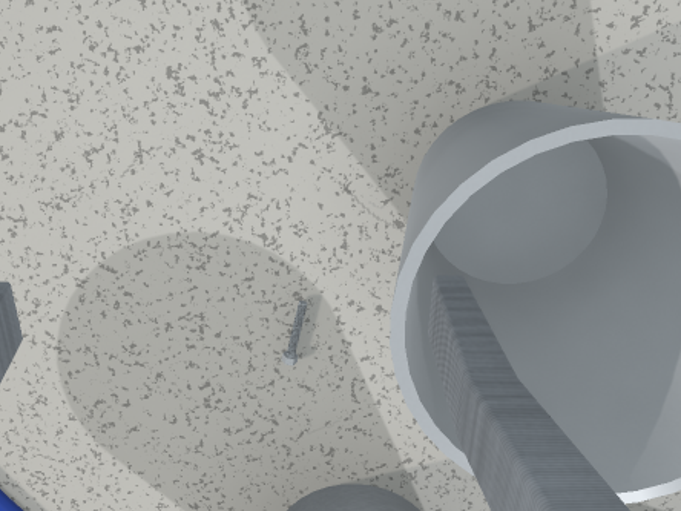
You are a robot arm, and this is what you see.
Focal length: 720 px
Q1. Please report the distance between the lens and the spot at pixel x=678, y=79. Tell me briefly.
A1. I'd say 209 millimeters.

Q2. Please report the distance between the lens and the bolt near x=290, y=352. Tell me briefly.
A2. I'd say 239 millimeters.

Q3. Please report the distance between the lens and the cup near x=618, y=284. Tell me briefly.
A3. I'd say 203 millimeters.

